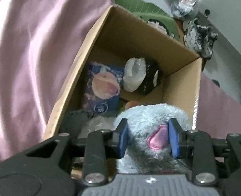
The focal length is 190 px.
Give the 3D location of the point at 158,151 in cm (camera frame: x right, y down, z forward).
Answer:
(2.6, 3.9, 13.1)

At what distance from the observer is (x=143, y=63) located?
0.856 feet

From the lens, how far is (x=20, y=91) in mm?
221

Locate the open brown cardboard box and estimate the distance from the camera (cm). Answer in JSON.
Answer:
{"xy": [126, 35], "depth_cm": 25.0}

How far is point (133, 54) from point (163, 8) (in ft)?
3.101

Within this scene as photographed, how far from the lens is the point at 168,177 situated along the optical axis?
0.063 meters

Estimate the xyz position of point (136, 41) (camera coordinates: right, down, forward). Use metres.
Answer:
(0.021, -0.079, 0.256)

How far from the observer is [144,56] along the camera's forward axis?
0.280 metres

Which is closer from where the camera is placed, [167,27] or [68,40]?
[68,40]

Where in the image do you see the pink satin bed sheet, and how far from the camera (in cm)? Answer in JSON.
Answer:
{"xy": [0, 23], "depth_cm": 21.8}

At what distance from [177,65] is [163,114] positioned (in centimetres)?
16.4

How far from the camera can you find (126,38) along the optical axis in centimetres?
25.7

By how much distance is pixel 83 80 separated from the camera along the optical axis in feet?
0.832

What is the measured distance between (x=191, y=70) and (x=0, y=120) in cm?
27.0

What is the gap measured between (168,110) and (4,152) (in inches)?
7.59

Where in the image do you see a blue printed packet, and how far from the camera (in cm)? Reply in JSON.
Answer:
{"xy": [103, 86], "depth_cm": 24.7}

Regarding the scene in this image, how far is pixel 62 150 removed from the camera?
0.278ft

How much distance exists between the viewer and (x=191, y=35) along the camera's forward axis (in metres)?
1.024

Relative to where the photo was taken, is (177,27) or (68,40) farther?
(177,27)

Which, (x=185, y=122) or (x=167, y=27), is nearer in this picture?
(x=185, y=122)
